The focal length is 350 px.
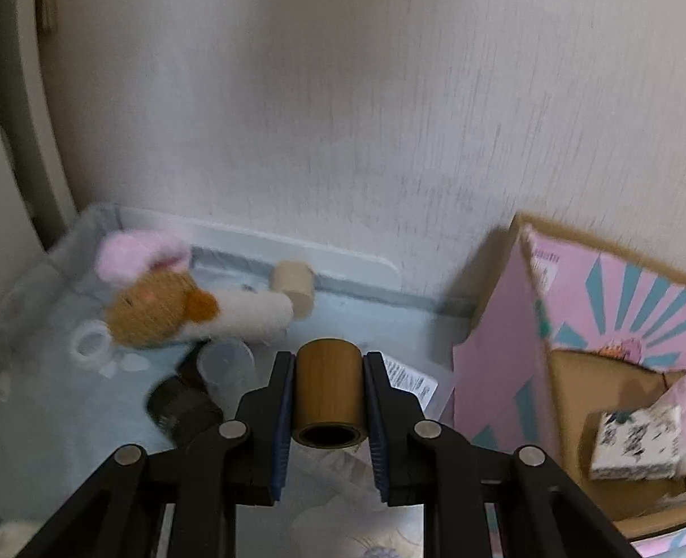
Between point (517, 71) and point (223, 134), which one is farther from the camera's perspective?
point (223, 134)

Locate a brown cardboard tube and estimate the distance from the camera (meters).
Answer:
[329, 393], 0.103 meters

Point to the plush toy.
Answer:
(156, 307)

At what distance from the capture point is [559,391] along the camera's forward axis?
0.094 metres

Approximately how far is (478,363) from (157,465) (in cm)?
15.9

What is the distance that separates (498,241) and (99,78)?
11.10 inches

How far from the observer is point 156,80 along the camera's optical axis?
16.2 cm

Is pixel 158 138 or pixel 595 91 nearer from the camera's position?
pixel 595 91

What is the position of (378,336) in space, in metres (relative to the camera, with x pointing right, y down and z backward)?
(0.023, 0.037, -0.224)

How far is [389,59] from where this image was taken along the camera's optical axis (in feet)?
0.462

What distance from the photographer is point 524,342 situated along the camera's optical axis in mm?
126

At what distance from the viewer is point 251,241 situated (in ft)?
0.755

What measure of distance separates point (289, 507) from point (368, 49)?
0.224 metres

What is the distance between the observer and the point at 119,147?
0.649 feet

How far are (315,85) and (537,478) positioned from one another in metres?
0.181

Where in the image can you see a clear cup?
[228,366]

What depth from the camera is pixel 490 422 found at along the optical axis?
0.445ft

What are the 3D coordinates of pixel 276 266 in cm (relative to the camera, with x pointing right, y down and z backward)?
(-4.5, -0.8, -22.9)

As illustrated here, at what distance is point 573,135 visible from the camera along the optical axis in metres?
0.140

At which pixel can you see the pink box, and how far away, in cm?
(506, 369), 13.7 cm
